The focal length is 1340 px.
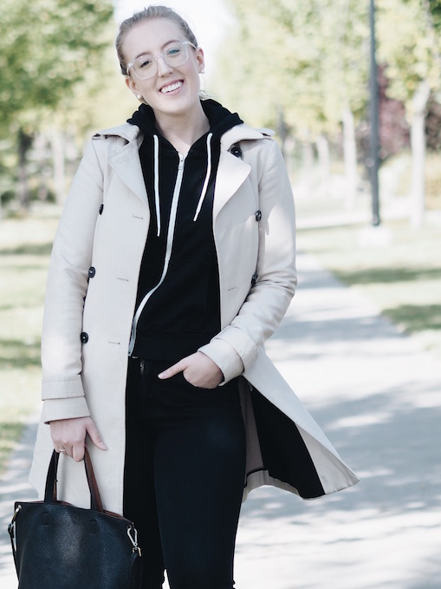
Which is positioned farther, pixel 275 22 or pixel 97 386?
pixel 275 22

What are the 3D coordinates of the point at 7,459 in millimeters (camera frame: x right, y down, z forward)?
(-1345, 1038, 8350)

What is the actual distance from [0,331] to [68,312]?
12.3 metres

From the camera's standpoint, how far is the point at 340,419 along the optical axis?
9.12 m

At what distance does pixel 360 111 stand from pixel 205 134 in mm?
42157

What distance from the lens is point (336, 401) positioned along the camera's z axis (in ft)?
32.3

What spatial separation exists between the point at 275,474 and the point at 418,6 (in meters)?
21.6

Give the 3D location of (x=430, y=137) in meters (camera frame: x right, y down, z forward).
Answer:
(7.27, -5.43, 47.30)

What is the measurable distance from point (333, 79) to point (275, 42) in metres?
4.54

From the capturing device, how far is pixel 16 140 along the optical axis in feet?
189

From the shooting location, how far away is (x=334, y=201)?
6161 centimetres

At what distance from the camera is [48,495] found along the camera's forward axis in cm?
331

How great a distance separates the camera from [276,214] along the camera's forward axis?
11.1 feet

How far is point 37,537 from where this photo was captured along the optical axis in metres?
3.28

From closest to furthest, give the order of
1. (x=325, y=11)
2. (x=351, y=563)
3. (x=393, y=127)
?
(x=351, y=563)
(x=325, y=11)
(x=393, y=127)

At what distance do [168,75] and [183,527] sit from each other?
1093mm

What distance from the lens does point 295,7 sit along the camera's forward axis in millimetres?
41590

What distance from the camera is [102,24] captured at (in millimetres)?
35300

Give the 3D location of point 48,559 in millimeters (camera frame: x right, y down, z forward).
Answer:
(-424, 654, 3264)

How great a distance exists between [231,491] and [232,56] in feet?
243

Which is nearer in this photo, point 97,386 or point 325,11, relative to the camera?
point 97,386

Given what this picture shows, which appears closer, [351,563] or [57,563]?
[57,563]

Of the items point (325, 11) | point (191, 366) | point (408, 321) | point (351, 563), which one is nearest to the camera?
point (191, 366)
